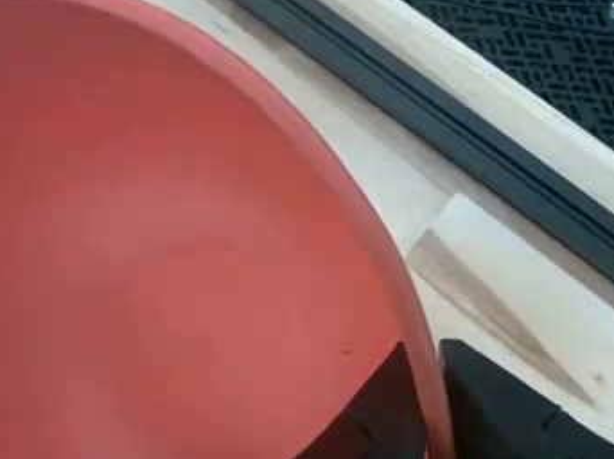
- How far apart sideways are the gripper tips and the rail seen at [514, 169], and in what direction?
- Around 49mm right.
- What's the along-axis gap between the gripper tips and the rail seen at [514, 169]?
- Close to 142mm.
